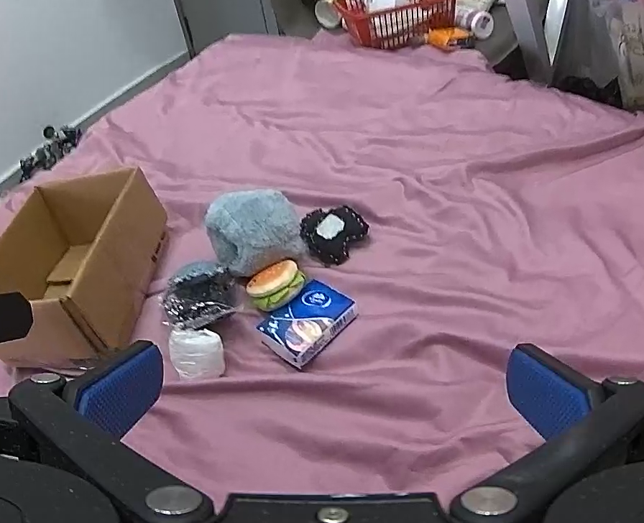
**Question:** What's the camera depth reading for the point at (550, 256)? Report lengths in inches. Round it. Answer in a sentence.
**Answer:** In camera coordinates, the point at (550, 256) has a depth of 17 inches.

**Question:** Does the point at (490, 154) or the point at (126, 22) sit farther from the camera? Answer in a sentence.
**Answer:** Comparing the point at (490, 154) with the point at (126, 22), the object at greater depth is the point at (126, 22).

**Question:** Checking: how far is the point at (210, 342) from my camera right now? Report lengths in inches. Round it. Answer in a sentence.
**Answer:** From the look of it, the point at (210, 342) is 16 inches from the camera.

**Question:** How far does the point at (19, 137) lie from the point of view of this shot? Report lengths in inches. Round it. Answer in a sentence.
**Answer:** The scene depth at the point at (19, 137) is 57 inches.

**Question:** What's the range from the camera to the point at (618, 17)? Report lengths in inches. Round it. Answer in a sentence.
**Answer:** The camera is separated from the point at (618, 17) by 30 inches.

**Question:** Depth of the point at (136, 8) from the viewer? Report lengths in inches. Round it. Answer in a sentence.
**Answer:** The distance between the lens and the point at (136, 8) is 63 inches.

